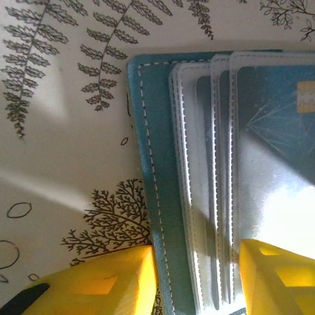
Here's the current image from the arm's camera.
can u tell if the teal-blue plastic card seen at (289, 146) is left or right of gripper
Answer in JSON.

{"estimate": "right"}

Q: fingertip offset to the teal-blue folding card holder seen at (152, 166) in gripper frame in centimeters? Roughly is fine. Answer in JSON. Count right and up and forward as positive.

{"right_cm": -1, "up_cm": 3, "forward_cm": 0}

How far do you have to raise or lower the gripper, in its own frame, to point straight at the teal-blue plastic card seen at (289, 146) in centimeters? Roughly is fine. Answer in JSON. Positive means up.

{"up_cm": 4}

